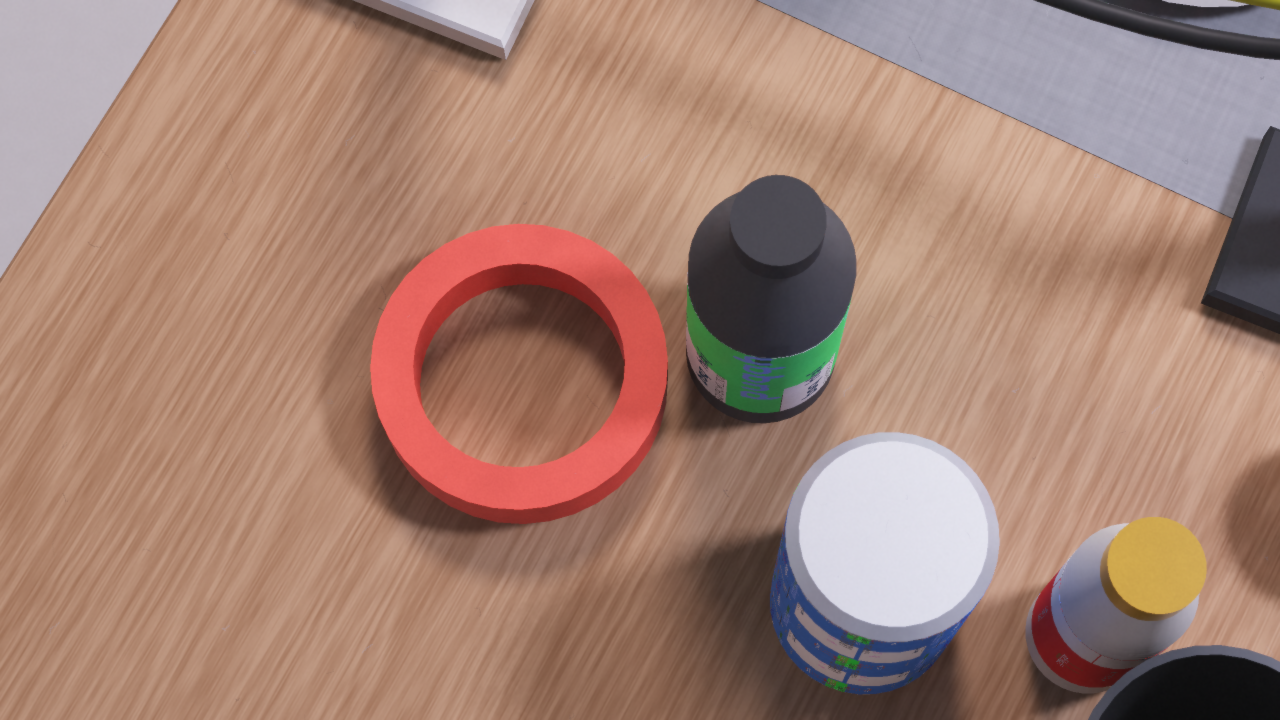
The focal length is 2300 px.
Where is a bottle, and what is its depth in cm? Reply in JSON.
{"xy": [767, 299], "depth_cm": 73.2}
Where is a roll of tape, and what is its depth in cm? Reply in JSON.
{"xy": [475, 276], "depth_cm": 83.7}
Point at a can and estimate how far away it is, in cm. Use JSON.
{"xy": [881, 561], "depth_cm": 70.4}
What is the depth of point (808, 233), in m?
0.712
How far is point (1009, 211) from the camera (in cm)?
86.4
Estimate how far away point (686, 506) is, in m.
0.834
